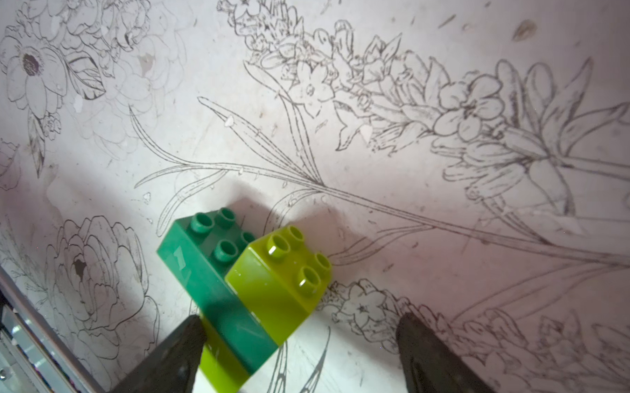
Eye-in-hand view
- pixel (132, 129) vs pixel (543, 123) farther: Pixel (132, 129).
- measured depth of pixel (338, 50): 4.0 in.
- pixel (506, 184) z-depth: 3.5 in.
- pixel (132, 129) to pixel (391, 48) dist: 6.0 in.
- camera depth of pixel (391, 48): 3.7 in.
